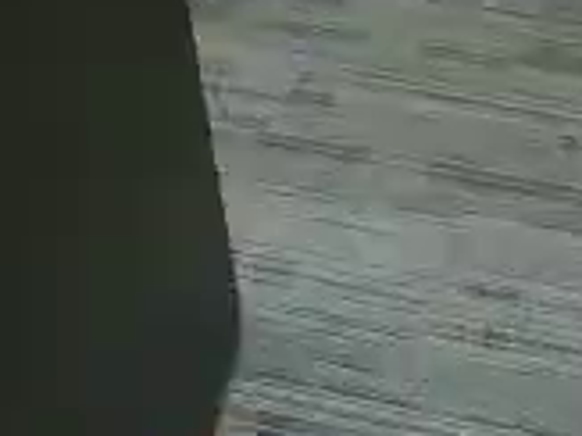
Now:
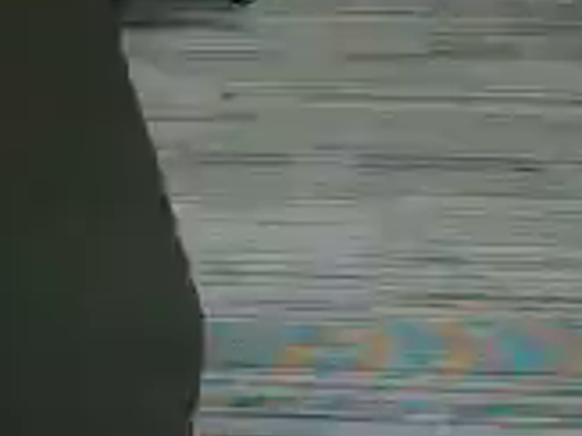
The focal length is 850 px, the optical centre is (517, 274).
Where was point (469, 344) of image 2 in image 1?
[513, 394]
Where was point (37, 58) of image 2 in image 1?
[97, 71]
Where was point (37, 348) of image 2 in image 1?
[49, 392]
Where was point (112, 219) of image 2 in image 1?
[157, 235]
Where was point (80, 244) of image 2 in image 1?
[116, 269]
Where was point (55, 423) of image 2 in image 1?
out of view
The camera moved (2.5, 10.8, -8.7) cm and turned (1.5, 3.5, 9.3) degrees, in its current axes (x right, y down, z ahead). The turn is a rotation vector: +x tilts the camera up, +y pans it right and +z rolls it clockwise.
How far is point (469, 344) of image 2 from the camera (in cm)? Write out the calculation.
Match in image 1: (513, 394)
Lens distortion: small
Without the rotation = (513, 394) rotated by (-1.5, -3.5, -9.3) degrees = (482, 420)
Shift in y = 420 - 344 = 76 px
Pixels from centre = 420 - 274 = 146 px
Depth = (focal length * move down - pixels from centre * move ahead) / shift = (850 * 10.8 - 146 * (-8.7)) / 76 = (9180 - (-1270.2)) / 76 = 10450.2 / 76 = 137.5 cm
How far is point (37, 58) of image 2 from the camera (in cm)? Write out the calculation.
Match in image 1: (97, 71)
Lens distortion: small
Without the rotation = (97, 71) rotated by (-1.5, -3.5, -9.3) degrees = (6, 164)
Shift in y = 164 - 58 = 106 px
Pixels from centre = 164 - 274 = -110 px
Depth = (focal length * move down - pixels from centre * move ahead) / shift = (850 * 10.8 - (-110) * (-8.7)) / 106 = (9180 - 957) / 106 = 8223 / 106 = 77.6 cm
